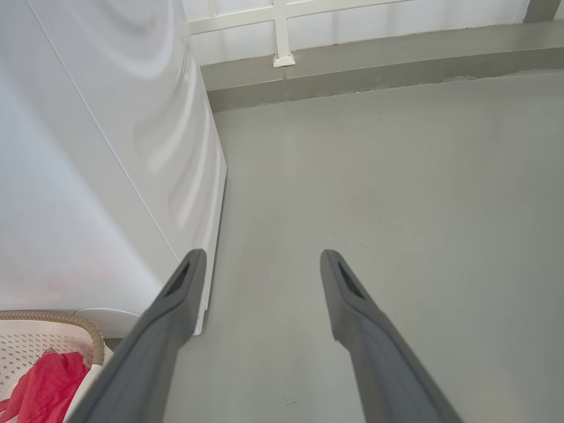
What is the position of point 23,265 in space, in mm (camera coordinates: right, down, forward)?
(-278, 57, 276)

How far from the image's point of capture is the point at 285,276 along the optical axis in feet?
1.740

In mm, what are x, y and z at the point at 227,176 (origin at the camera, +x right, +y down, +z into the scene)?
(-147, -92, 762)

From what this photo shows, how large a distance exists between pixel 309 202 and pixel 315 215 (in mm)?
44

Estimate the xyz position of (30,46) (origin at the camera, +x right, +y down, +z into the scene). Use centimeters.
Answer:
(-15.9, -10.6, 17.1)

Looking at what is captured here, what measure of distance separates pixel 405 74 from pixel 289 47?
429 mm

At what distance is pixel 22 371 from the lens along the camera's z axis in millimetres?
413

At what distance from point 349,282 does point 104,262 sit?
0.278m

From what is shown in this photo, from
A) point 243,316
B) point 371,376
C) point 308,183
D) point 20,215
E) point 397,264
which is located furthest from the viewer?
point 308,183

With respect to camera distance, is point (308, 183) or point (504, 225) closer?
point (504, 225)

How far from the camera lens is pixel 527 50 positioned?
0.943 m

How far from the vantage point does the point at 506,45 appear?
984mm

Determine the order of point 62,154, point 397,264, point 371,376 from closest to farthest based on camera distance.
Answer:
point 371,376, point 62,154, point 397,264

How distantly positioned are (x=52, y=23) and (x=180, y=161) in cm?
23.5

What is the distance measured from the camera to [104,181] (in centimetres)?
23.4

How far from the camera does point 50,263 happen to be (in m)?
0.276

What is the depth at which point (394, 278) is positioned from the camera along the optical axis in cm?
51.1

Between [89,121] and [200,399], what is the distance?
1.268 feet

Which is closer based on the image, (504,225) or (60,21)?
(60,21)

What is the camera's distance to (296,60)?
1.100 meters

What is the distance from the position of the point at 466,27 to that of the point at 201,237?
4.215 ft

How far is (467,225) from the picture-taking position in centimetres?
58.3

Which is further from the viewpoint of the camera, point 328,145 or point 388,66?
point 388,66
